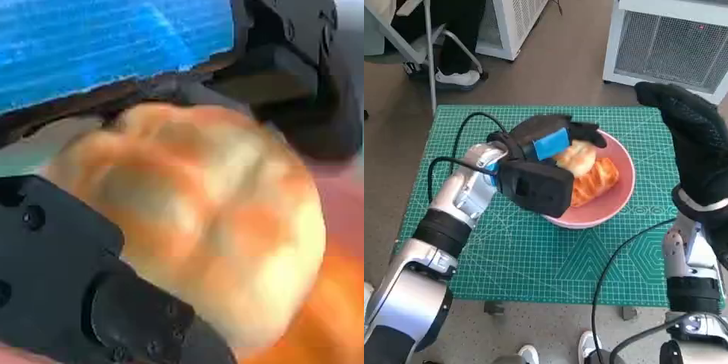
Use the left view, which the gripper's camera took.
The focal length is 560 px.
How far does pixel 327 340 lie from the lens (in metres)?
0.173

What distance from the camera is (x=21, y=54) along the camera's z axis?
6.1 centimetres

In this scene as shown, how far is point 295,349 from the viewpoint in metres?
0.176

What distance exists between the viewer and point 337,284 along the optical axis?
0.184 metres
